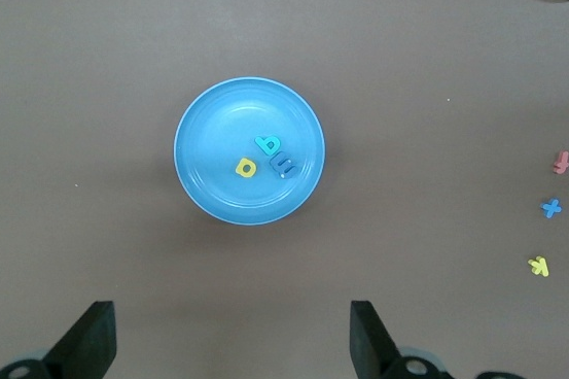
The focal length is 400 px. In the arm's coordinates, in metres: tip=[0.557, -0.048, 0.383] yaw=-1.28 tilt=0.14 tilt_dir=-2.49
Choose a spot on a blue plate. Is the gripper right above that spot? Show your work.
Blue plate: pixel (250, 141)
Going straight down, the gripper lands at: (236, 142)
Error right in the image ≈ 0.018 m
Error up in the image ≈ 0.000 m
Image right, in the arm's axes = (cos(yaw), sin(yaw)) = (cos(-1.28), sin(-1.28)) = (0.287, -0.958)
Image up, in the arm's axes = (-sin(yaw), cos(yaw)) = (0.958, 0.287)
Move = error right × image right + error up × image up = 0.018 × (0.287, -0.958) + 0.000 × (0.958, 0.287) = (0.005, -0.017) m
New position = tip + move = (0.557, -0.048) + (0.005, -0.017) = (0.562, -0.065) m
Length of the move = √(0.005² + (-0.017)²) = 0.018 m
Lined up (within 0.02 m)? 0.018 < 0.02, so yes
